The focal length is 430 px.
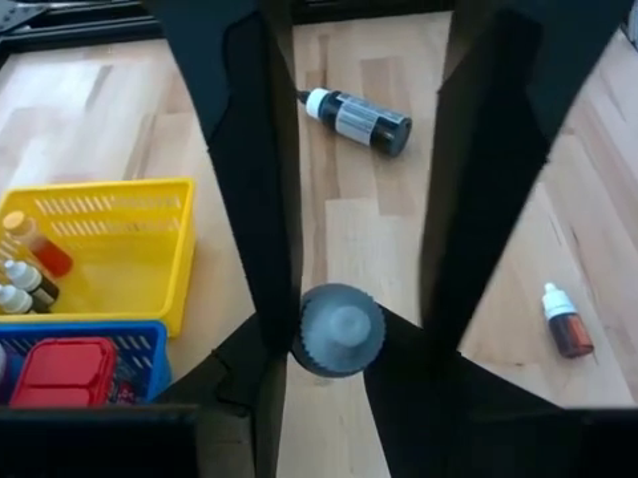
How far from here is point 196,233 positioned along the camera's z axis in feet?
1.15

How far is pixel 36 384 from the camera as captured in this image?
0.643ft

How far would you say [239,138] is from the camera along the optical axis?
0.207ft

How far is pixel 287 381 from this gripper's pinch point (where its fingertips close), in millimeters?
185

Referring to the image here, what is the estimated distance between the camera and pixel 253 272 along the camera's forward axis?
6.9 centimetres

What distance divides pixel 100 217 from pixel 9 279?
3.05 inches

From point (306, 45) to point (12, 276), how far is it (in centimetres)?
38.4

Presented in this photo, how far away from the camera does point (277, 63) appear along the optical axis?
0.07m

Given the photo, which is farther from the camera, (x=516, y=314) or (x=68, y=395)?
(x=516, y=314)

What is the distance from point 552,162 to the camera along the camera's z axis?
1.232ft

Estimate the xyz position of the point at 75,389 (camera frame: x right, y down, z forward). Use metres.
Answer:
(-0.116, 0.072, 0.194)

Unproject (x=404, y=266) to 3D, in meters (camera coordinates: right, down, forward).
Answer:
(0.062, 0.020, 0.325)

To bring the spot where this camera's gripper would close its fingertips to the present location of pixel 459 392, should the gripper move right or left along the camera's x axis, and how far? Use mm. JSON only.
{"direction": "right", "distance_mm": 19}

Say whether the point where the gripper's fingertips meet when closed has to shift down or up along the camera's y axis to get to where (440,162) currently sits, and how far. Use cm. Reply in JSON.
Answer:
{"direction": "up", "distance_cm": 3.4}

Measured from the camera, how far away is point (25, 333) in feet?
0.80

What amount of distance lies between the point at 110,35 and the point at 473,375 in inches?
23.77

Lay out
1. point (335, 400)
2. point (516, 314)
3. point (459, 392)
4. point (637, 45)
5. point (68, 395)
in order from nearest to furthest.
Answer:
point (459, 392) < point (68, 395) < point (335, 400) < point (516, 314) < point (637, 45)

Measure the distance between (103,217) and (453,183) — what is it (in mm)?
323

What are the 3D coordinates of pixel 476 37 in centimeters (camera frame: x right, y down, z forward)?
(2.3, -3.0, 6.6)

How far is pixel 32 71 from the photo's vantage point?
1.649 feet

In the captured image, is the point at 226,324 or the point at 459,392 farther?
the point at 226,324

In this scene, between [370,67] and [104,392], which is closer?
[104,392]

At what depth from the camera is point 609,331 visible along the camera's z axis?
291 mm

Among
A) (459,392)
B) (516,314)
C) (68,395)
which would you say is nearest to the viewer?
(459,392)

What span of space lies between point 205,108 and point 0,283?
314 millimetres

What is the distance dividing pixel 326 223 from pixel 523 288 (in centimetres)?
14.9

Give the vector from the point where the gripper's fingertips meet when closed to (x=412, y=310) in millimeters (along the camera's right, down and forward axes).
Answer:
(63, 29, 195)
